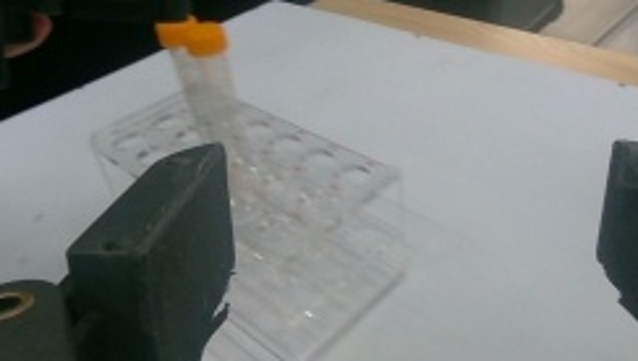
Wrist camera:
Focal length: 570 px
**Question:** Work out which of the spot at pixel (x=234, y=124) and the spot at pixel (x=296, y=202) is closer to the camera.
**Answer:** The spot at pixel (x=296, y=202).

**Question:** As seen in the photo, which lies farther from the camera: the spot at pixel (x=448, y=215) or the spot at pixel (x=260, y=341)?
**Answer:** The spot at pixel (x=448, y=215).

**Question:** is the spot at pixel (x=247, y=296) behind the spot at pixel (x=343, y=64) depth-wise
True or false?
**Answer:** False.

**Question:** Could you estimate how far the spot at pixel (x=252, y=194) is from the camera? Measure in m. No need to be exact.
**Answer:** 0.27 m.

